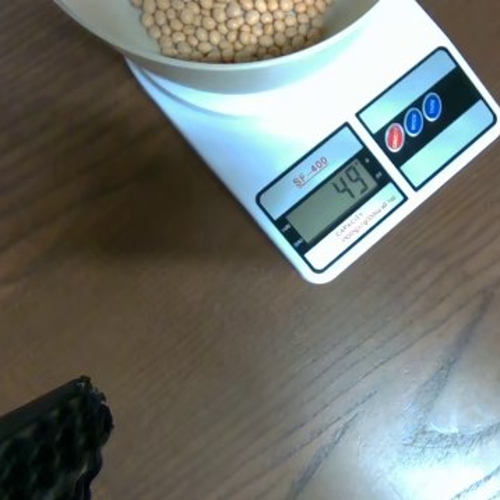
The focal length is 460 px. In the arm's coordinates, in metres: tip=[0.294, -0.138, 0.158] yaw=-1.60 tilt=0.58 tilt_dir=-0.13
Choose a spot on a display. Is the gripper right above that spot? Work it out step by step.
Display: at (342, 193)
Going straight down, the gripper lands at: (296, 346)
Offset right in the picture: about 0.025 m
Offset up in the picture: about 0.085 m
Picture right, in the arm's axes = (cos(yaw), sin(yaw)) = (cos(-1.60), sin(-1.60)) = (-0.029, -1.000)
Picture up, in the arm's axes = (-sin(yaw), cos(yaw)) = (1.000, -0.029)
Move = offset right * picture right + offset up * picture up = 0.025 * (-0.029, -1.000) + 0.085 * (1.000, -0.029) = (0.084, -0.027) m
Target = tip + move = (0.294, -0.138) + (0.084, -0.027) = (0.378, -0.165) m
Length of the move = sqrt(0.084^2 + (-0.027)^2) = 0.088 m
Lined up (within 0.02 m)? 0.088 >= 0.02, so no
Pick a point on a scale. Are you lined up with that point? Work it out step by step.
Scale: at (333, 148)
Going straight down, the gripper lands at: (296, 346)
Offset right in the picture: about 0.019 m
Offset up in the picture: about 0.110 m
Picture right, in the arm's axes = (cos(yaw), sin(yaw)) = (cos(-1.60), sin(-1.60)) = (-0.029, -1.000)
Picture up, in the arm's axes = (-sin(yaw), cos(yaw)) = (1.000, -0.029)
Move = offset right * picture right + offset up * picture up = 0.019 * (-0.029, -1.000) + 0.110 * (1.000, -0.029) = (0.109, -0.022) m
Target = tip + move = (0.294, -0.138) + (0.109, -0.022) = (0.403, -0.160) m
Length of the move = sqrt(0.109^2 + (-0.022)^2) = 0.111 m
Lined up (within 0.02 m)? 0.111 >= 0.02, so no
